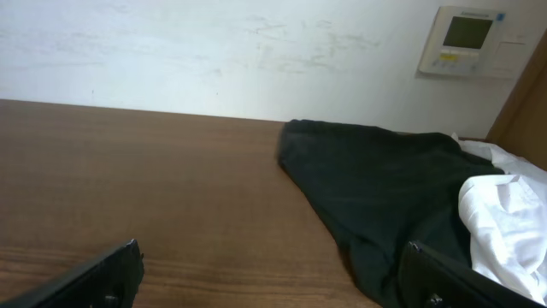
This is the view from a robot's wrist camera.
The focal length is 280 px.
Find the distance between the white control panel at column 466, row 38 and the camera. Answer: About 542 mm.
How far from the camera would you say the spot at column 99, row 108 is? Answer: About 600 mm.
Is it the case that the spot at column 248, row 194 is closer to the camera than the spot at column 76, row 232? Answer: No.
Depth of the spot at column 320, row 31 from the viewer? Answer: About 537 mm.
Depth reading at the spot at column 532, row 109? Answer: About 589 mm.
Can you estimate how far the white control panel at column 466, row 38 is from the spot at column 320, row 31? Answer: About 290 mm.
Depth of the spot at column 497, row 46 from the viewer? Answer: About 554 mm.
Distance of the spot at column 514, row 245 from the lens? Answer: About 289 mm.
